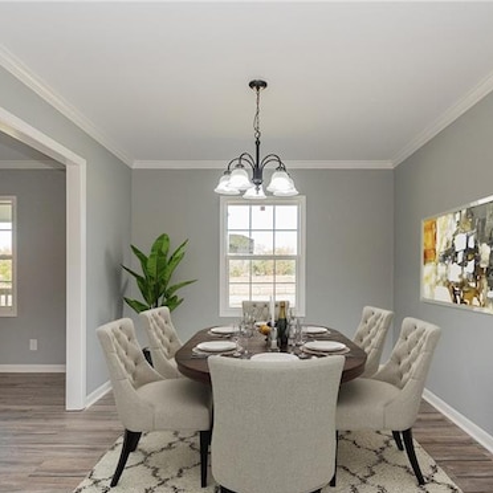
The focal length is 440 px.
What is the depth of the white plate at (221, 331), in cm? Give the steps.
Edge pixels: (209, 331), (236, 329)
Physical span: about 21.8 cm
Span in pixels = sqrt((236 - 209)^2 + (331 - 329)^2) = 27 px
Distance from the camera = focal length * physical span / span in pixels = 440 * 21.8 / 27 = 355.3 cm
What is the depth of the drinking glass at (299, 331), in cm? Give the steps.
Edge pixels: (301, 317), (297, 348)
Physical span: about 21.4 cm
Span in pixels = sqrt((301 - 297)^2 + (348 - 317)^2) = 31 px
Distance from the camera = focal length * physical span / span in pixels = 440 * 21.4 / 31 = 303.7 cm
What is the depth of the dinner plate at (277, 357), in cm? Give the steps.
Edge pixels: (251, 357), (298, 357)
Physical span: about 26.2 cm
Span in pixels = 298 - 251 = 47 px
Distance from the camera = focal length * physical span / span in pixels = 440 * 26.2 / 47 = 245.3 cm
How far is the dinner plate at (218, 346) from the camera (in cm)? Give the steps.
Edge pixels: (195, 347), (236, 346)
Physical span: about 25.5 cm
Span in pixels = sqrt((236 - 195)^2 + (347 - 346)^2) = 41 px
Distance from the camera = focal length * physical span / span in pixels = 440 * 25.5 / 41 = 273.7 cm
